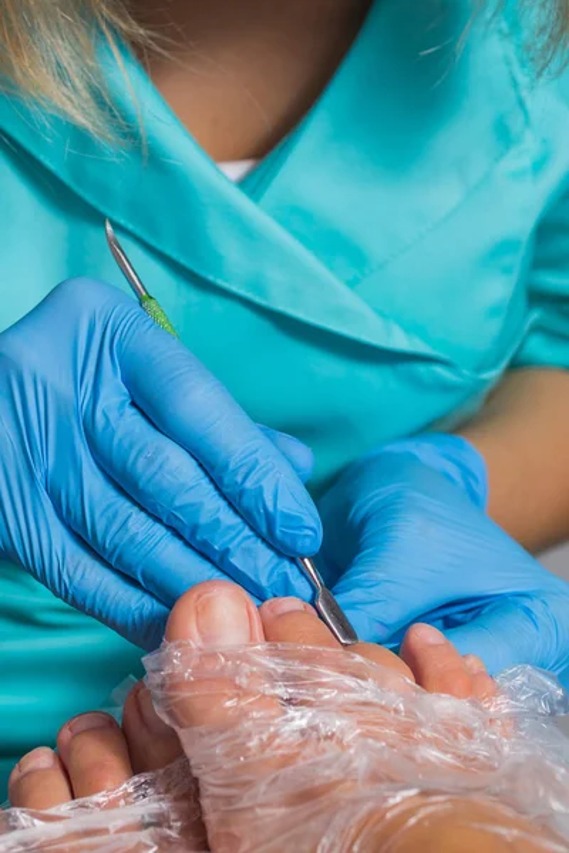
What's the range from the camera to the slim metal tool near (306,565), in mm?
430
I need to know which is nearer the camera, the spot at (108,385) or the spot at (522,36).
spot at (108,385)
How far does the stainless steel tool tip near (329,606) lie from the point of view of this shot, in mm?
425
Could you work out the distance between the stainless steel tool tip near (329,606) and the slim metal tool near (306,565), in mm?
13
